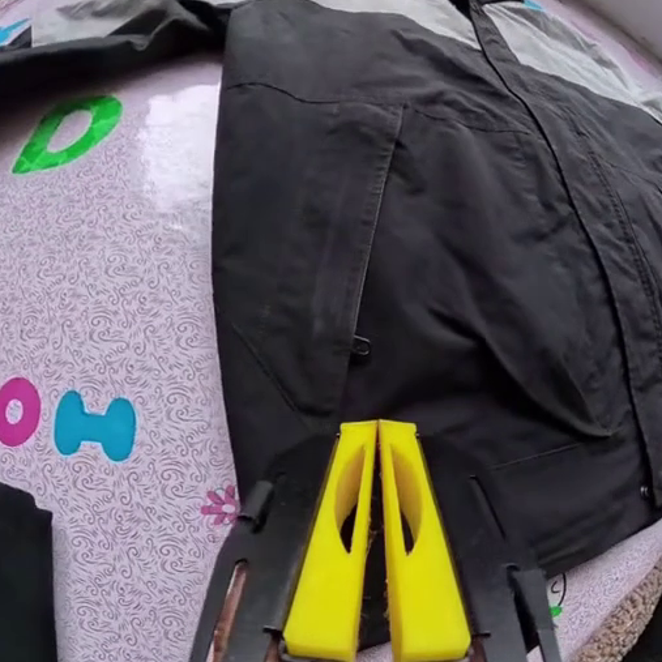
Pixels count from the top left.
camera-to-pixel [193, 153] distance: 0.25 metres
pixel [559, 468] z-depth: 0.20 metres
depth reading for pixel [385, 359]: 0.20 metres
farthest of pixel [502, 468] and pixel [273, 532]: pixel [502, 468]
